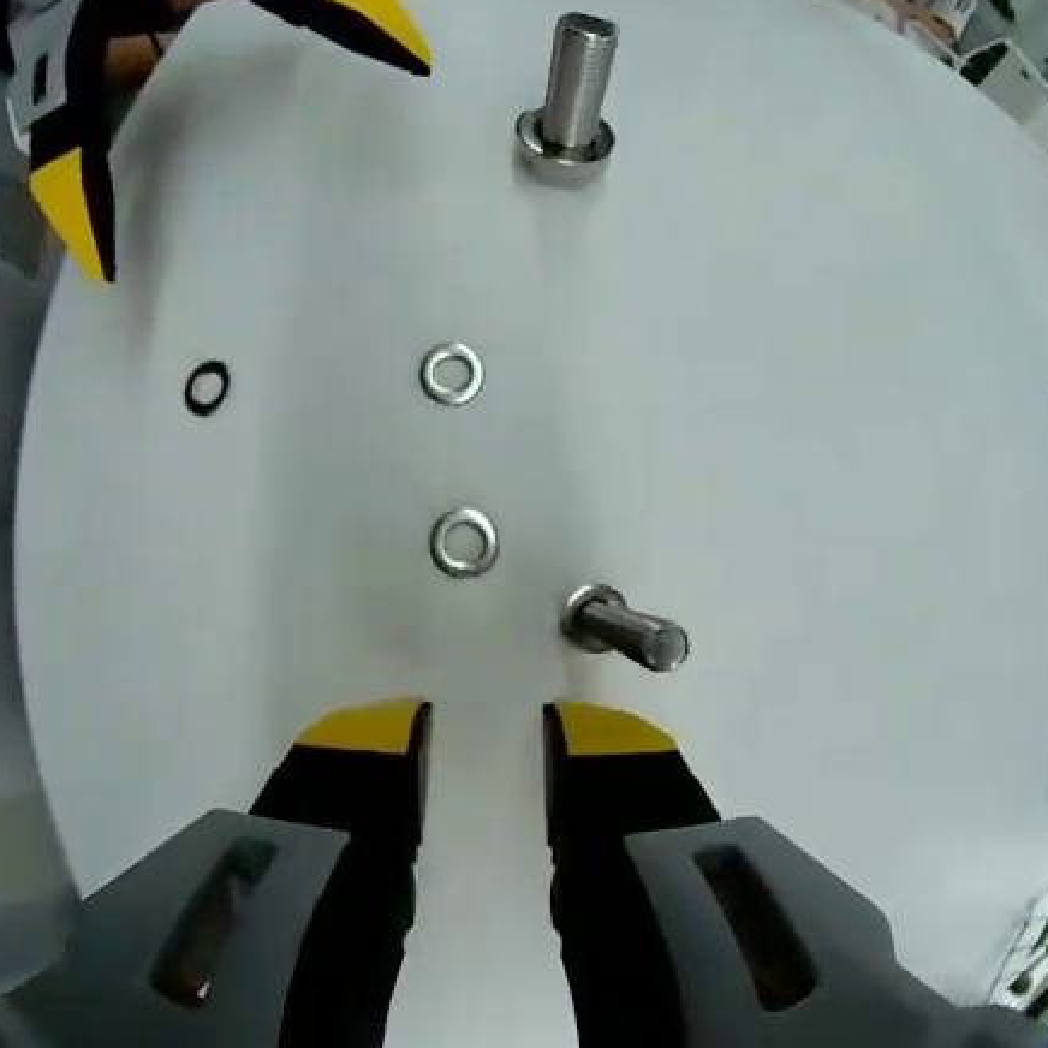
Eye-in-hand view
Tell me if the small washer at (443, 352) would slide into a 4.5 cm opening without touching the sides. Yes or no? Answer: yes
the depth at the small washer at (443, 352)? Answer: 15.3 cm
